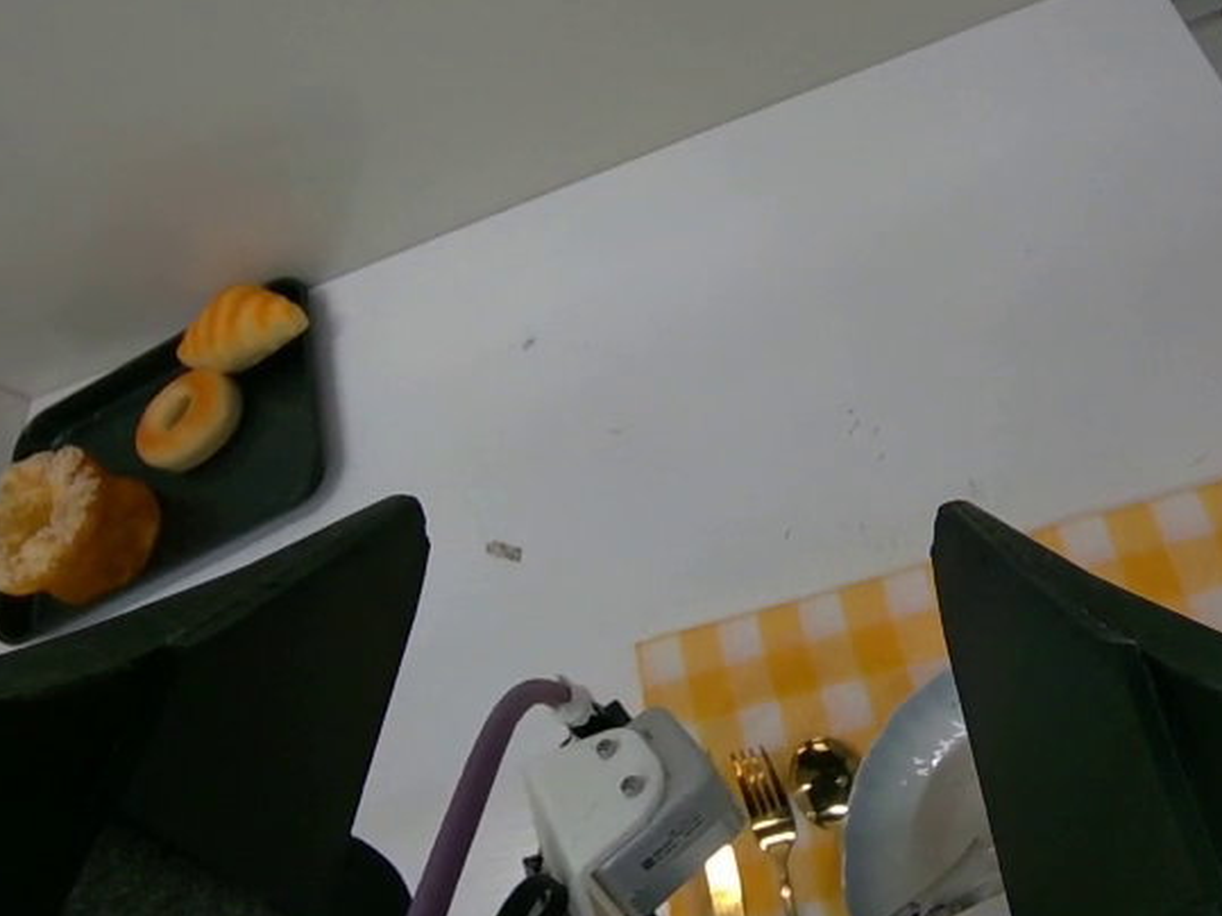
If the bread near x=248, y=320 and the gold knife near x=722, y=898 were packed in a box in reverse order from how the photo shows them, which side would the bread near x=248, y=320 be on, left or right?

Right

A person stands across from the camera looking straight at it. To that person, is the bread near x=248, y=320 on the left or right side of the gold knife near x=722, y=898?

Right

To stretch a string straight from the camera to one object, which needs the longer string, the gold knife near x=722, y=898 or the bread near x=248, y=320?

The bread

